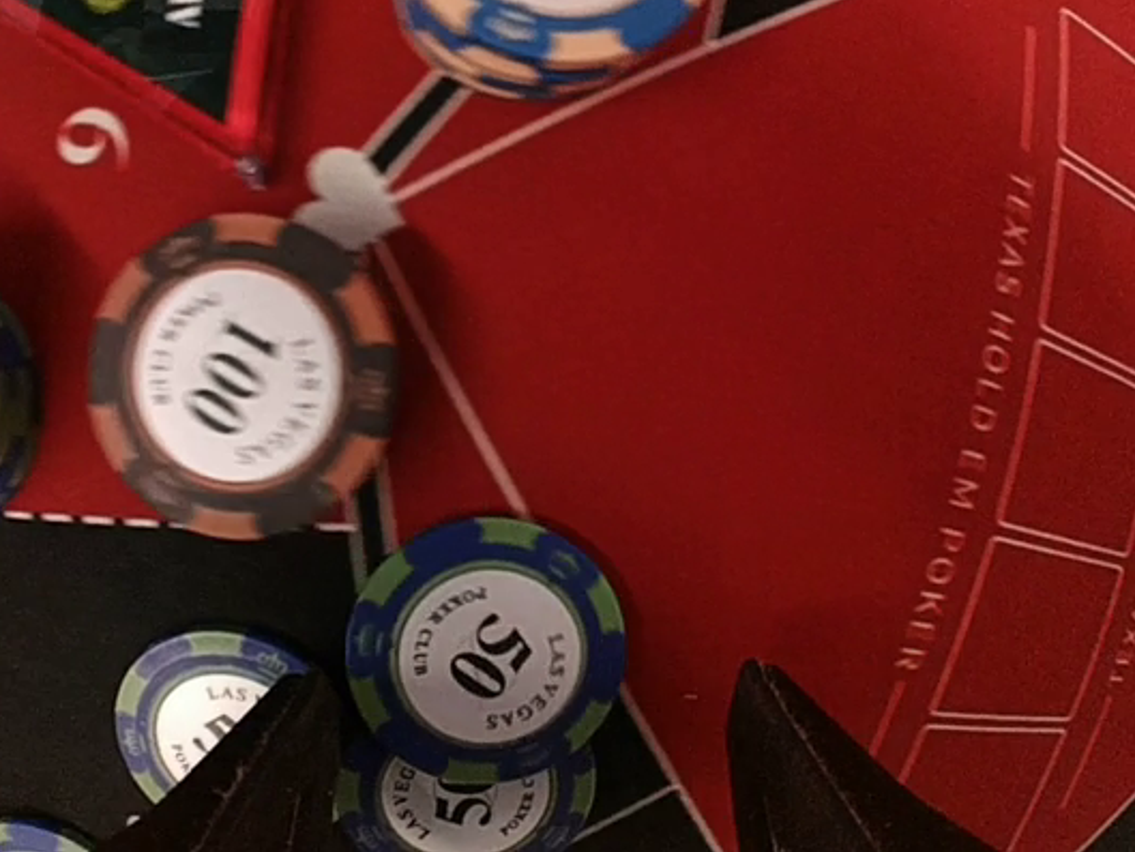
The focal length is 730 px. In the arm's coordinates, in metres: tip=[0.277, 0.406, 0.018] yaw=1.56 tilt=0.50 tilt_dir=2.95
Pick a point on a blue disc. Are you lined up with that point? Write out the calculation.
Blue disc: at (485, 638)
Spot straight below the gripper: (529, 704)
Gap right in the image ≈ -0.005 m
Gap up in the image ≈ 0.011 m
Image right, in the arm's axes = (cos(yaw), sin(yaw)) = (cos(1.56), sin(1.56)) = (0.011, 1.000)
Image up, in the arm's axes = (-sin(yaw), cos(yaw)) = (-1.000, 0.011)
Move = gap right × image right + gap up × image up = -0.005 × (0.011, 1.000) + 0.011 × (-1.000, 0.011) = (-0.011, -0.005) m
Target = tip + move = (0.277, 0.406) + (-0.011, -0.005) = (0.266, 0.401) m
Distance to move = √((-0.011)² + (-0.005)²) = 0.012 m
Lined up (within 0.02 m)? 0.012 < 0.02, so yes
